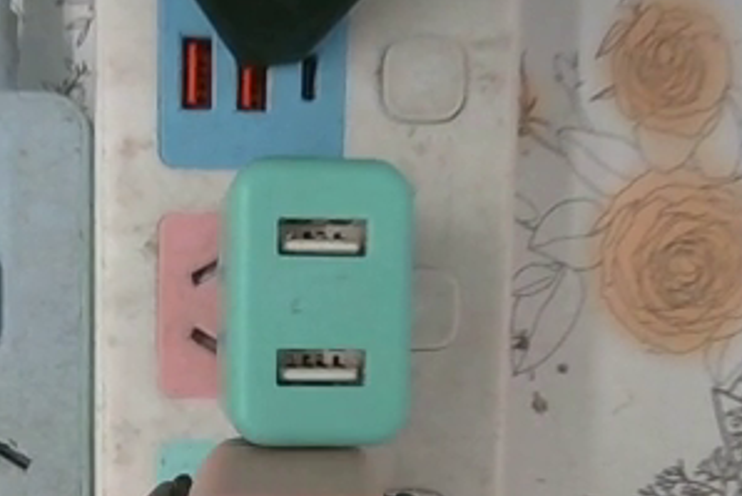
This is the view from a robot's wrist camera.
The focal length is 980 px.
Would a line sliding down from the top of the photo reach the white socket strip before the teal plug?
A: no
B: yes
B
Which horizontal direction in the camera image points from the white socket strip toward the teal plug: left or right?
A: left
B: right
A
Measuring horizontal pixel position from the image's left edge, is the white socket strip nearer to that edge than the teal plug?
A: yes
B: no
B
